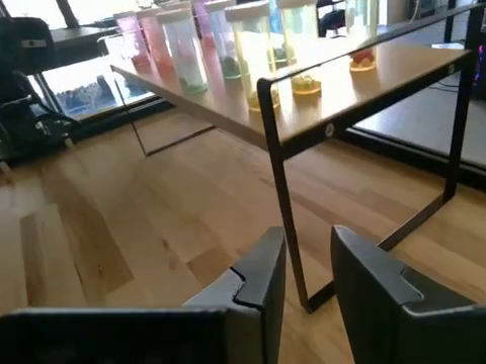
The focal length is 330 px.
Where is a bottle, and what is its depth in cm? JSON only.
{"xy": [175, 19], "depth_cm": 24.1}
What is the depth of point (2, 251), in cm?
37.5
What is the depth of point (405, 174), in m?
0.389
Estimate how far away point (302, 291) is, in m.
0.247
